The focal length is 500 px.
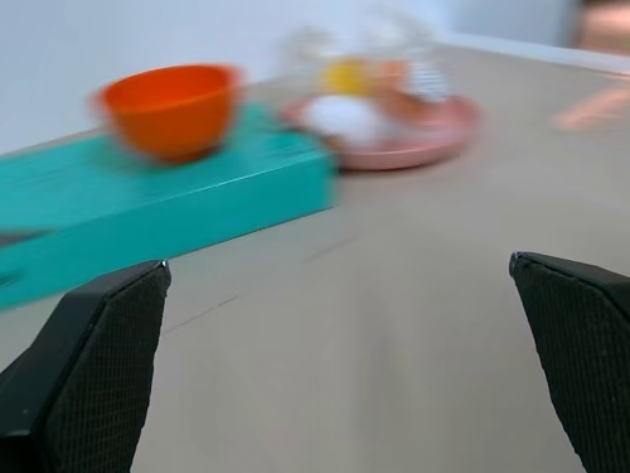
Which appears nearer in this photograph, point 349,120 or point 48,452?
point 48,452

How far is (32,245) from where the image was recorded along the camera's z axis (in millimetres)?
287

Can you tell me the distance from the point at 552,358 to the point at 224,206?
267mm

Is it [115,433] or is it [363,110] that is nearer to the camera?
[115,433]

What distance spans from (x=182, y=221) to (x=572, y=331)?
0.276 meters

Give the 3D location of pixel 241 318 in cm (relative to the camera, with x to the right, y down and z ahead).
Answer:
(-4.3, 4.8, 28.8)

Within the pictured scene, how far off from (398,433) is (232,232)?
18.4cm

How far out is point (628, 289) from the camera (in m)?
0.075

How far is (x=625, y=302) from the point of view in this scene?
0.236ft

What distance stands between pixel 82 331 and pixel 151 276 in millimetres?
26

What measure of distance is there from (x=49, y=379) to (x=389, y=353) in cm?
21.3

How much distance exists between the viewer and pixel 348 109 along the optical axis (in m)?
0.413

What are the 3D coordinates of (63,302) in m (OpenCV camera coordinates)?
(-0.038, 0.010, 0.073)

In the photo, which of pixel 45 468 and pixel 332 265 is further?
pixel 332 265

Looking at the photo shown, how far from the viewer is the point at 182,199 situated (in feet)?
1.043

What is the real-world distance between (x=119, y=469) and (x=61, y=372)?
22 mm

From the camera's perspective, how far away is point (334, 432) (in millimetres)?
216

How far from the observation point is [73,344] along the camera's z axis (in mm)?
64

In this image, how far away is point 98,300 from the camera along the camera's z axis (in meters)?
0.073

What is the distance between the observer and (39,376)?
0.059m

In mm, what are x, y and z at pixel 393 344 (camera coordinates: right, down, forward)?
(41, 57, 261)
